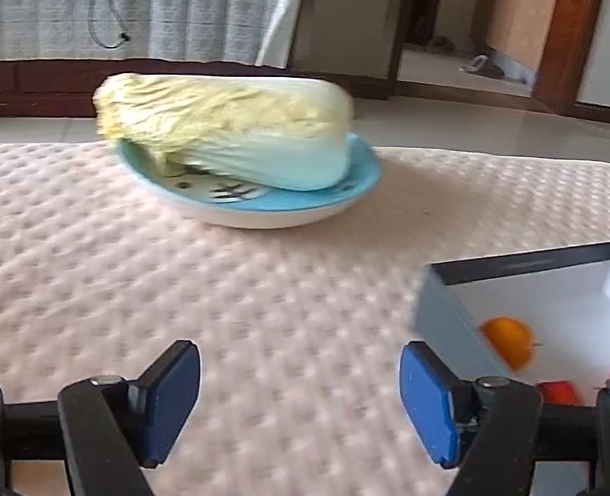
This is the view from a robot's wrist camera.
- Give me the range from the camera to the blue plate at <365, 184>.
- 43.3 cm.
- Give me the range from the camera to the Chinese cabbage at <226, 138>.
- 40.1 cm.
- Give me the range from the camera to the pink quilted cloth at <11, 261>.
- 32.6 cm.
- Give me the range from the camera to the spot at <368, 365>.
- 30.2 cm.
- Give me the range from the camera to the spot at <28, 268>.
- 32.4 cm.
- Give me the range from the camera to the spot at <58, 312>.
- 29.8 cm.
